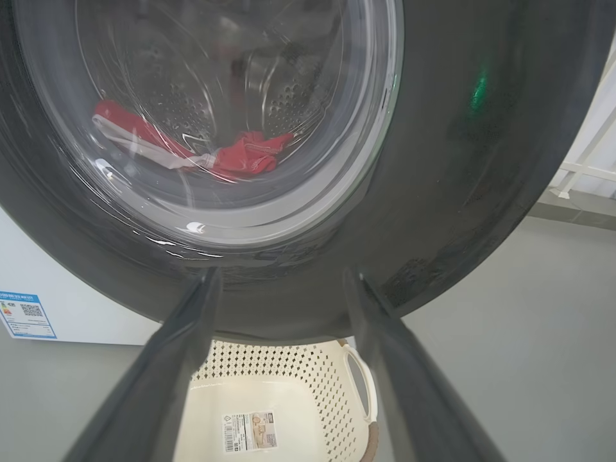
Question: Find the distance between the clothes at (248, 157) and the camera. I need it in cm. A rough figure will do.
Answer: 37 centimeters.

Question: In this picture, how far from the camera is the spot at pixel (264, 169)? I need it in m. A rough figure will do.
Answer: 0.37 meters.

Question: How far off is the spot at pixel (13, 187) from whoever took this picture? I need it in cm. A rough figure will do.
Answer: 26 centimeters.

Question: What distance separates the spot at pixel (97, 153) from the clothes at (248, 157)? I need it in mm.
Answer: 161 millimeters.

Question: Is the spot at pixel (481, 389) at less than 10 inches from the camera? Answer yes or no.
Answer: No.

